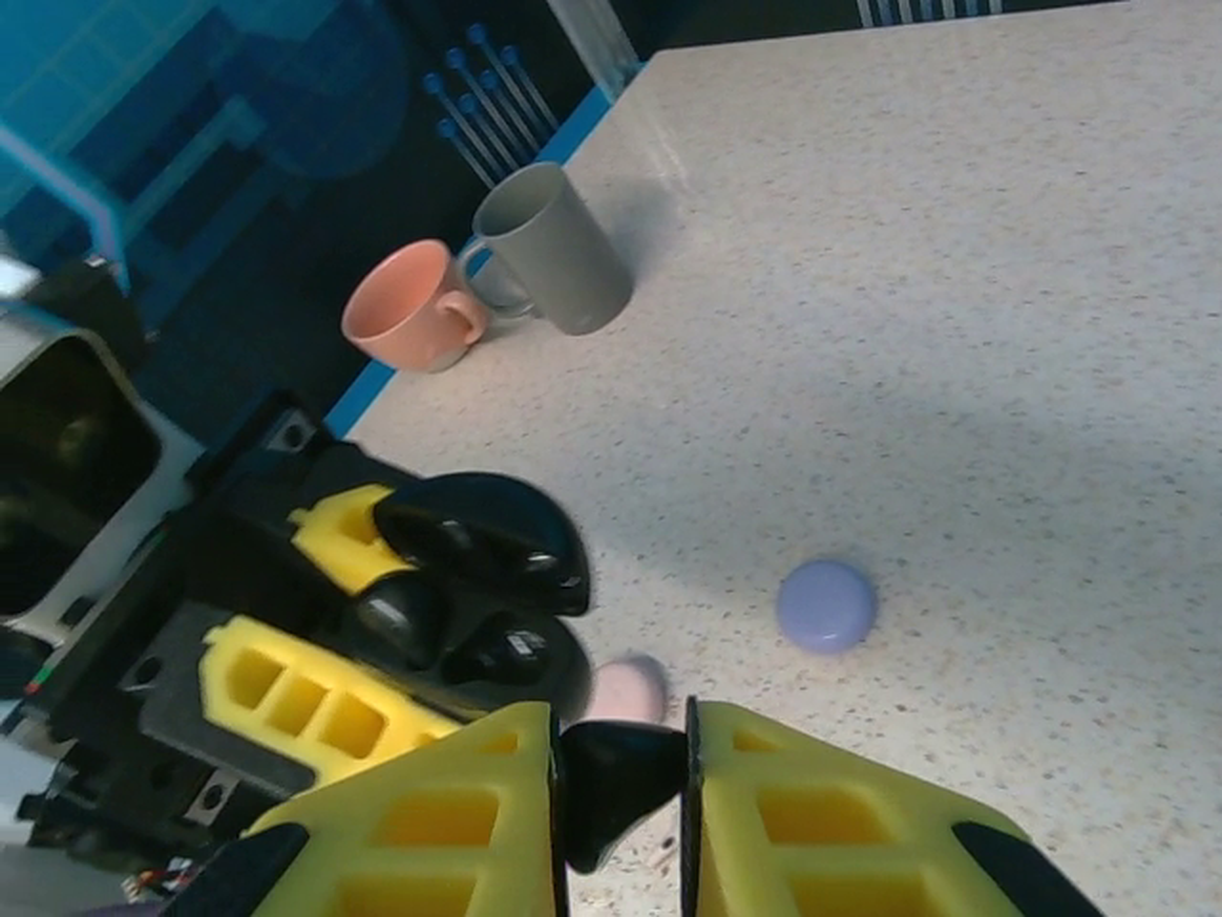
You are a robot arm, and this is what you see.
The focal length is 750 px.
### Before I do anything, I need to know how wide the lavender case at (827, 606) is.
49 millimeters

### Depth reading at the lavender case at (827, 606)?
369 millimeters

